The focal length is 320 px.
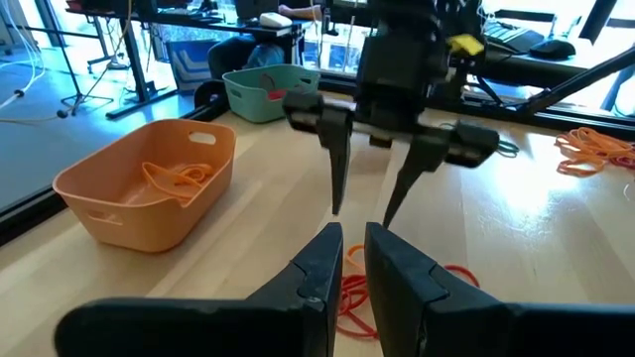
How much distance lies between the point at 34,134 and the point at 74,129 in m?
0.222

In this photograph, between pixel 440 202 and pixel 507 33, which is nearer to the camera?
pixel 440 202

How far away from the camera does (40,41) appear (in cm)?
349.9

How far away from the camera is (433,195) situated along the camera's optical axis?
1.209 ft

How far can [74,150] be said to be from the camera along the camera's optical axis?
76.60 inches

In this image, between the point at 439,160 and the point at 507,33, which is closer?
the point at 439,160

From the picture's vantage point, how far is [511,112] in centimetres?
57.9

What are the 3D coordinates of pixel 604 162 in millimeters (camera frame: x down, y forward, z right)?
(-28, 460, 411)

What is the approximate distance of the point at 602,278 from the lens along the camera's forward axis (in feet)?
0.910

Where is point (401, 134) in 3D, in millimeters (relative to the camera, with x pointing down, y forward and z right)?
(-37, 251, 63)

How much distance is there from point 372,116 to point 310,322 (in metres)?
0.224

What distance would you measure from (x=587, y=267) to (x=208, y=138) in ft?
1.305

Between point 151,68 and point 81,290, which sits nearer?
point 81,290

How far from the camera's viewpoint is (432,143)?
23.7 centimetres

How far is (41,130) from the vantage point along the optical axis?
83.79 inches

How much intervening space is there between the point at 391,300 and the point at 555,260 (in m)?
0.300

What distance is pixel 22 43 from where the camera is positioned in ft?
11.396

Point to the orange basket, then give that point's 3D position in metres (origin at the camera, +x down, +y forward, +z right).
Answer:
(149, 193), at (0.013, 0.335, -0.179)
